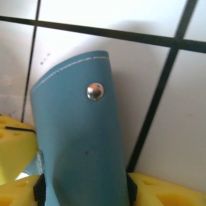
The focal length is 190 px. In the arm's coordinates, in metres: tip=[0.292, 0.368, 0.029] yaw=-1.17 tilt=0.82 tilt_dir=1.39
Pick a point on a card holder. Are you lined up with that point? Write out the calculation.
Card holder: pixel (80, 142)
Going straight down, the gripper lands at: (84, 183)
Offset right in the image ≈ 0.009 m, after correcting for the viewing angle (in raw pixels, the point is left of the landing spot)
Offset up in the image ≈ 0.023 m
Image right, in the arm's axes = (cos(yaw), sin(yaw)) = (cos(-1.17), sin(-1.17)) = (0.390, -0.921)
Image up, in the arm's axes = (-sin(yaw), cos(yaw)) = (0.921, 0.390)
Move = offset right · image right + offset up · image up = 0.009 · (0.390, -0.921) + 0.023 · (0.921, 0.390) = (0.025, 0.001) m
Goal = tip + move = (0.292, 0.368) + (0.025, 0.001) = (0.317, 0.369) m
Length of the move = √(0.025² + 0.001²) = 0.025 m
Lined up (within 0.02 m)? 0.025 ≥ 0.02, so no
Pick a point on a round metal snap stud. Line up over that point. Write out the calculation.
Round metal snap stud: pixel (94, 91)
Going straight down, the gripper lands at: (84, 183)
Offset right in the image ≈ 0.015 m
Offset up in the image ≈ 0.045 m
Image right, in the arm's axes = (cos(yaw), sin(yaw)) = (cos(-1.17), sin(-1.17)) = (0.390, -0.921)
Image up, in the arm's axes = (-sin(yaw), cos(yaw)) = (0.921, 0.390)
Move = offset right · image right + offset up · image up = 0.015 · (0.390, -0.921) + 0.045 · (0.921, 0.390) = (0.047, 0.004) m
Goal = tip + move = (0.292, 0.368) + (0.047, 0.004) = (0.339, 0.372) m
Length of the move = √(0.047² + 0.004²) = 0.047 m
Lined up before moving (within 0.02 m)? 0.047 ≥ 0.02, so no
